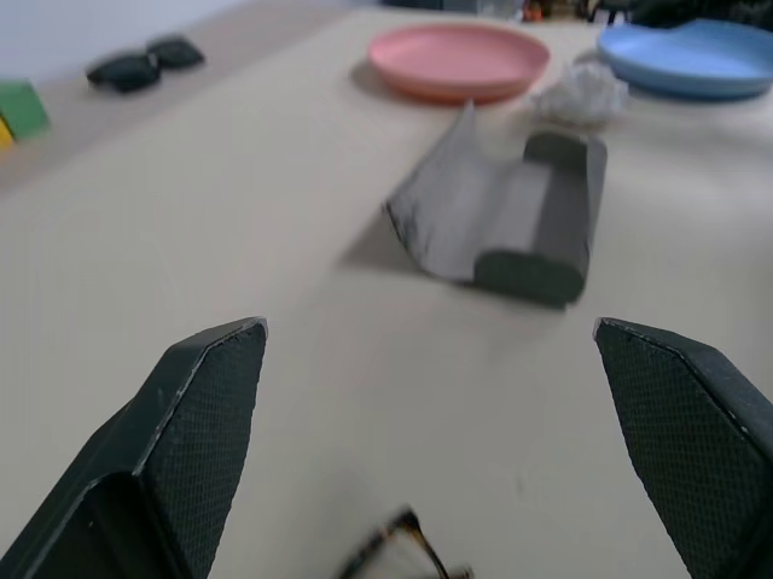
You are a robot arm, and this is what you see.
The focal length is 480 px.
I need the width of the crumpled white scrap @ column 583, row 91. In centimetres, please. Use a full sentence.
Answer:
Side to side, the width of the crumpled white scrap @ column 583, row 91 is about 6.2 cm.
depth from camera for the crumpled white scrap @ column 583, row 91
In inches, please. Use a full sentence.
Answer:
Seen from the camera, the crumpled white scrap @ column 583, row 91 lies at a depth of 15.7 in.
